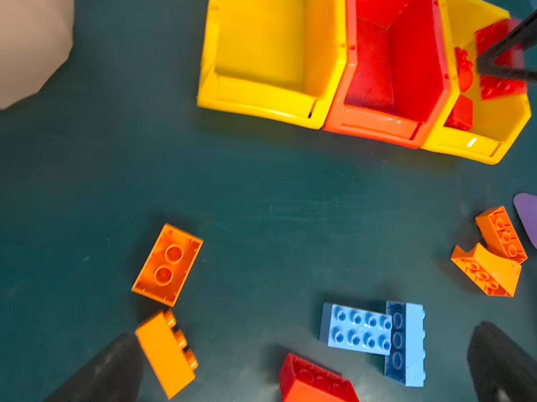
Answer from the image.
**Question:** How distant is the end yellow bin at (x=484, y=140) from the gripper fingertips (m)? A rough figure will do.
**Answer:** around 0.37 m

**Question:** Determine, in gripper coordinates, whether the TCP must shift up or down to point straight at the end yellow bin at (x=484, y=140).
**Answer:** down

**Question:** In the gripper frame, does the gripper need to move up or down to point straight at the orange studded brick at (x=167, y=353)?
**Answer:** down

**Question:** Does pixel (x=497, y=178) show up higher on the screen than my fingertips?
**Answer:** yes

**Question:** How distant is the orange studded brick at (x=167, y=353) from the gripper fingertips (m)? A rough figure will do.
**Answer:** around 0.17 m

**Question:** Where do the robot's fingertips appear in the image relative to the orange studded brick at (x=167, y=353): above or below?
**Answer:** above

